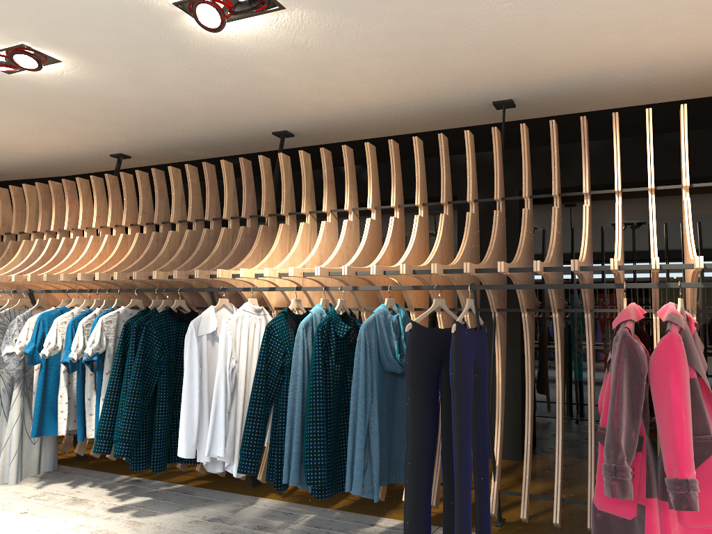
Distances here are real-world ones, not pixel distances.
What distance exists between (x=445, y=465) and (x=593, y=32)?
97.7 inches

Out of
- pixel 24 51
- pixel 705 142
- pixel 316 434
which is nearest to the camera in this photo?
pixel 316 434

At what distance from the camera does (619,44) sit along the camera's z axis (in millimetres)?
3419

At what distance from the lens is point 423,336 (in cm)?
337

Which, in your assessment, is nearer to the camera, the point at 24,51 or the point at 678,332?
the point at 678,332

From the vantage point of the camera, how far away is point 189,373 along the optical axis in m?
3.81

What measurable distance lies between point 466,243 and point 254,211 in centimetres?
188

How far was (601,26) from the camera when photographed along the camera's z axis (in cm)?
321

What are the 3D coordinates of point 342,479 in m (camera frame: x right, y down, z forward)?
(-0.08, 1.30, 3.59)

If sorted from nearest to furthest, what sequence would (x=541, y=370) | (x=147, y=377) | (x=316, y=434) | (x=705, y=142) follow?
1. (x=316, y=434)
2. (x=147, y=377)
3. (x=705, y=142)
4. (x=541, y=370)

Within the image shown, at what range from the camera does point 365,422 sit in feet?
11.0

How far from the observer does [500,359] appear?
3.93 metres

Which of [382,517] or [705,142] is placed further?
[705,142]

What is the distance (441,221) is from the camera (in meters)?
4.17

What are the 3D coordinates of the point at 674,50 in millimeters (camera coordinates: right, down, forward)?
(1794, -1162, 3478)

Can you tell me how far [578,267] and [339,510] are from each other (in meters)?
2.25

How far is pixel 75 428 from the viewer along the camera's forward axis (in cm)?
451

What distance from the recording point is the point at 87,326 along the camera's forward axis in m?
4.37

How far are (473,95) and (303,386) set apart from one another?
2258 millimetres

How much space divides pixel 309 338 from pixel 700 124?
12.6 feet

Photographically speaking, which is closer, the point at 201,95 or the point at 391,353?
the point at 391,353

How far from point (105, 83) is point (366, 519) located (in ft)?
10.8

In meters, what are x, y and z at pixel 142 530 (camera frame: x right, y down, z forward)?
(-1.24, 1.59, 3.59)
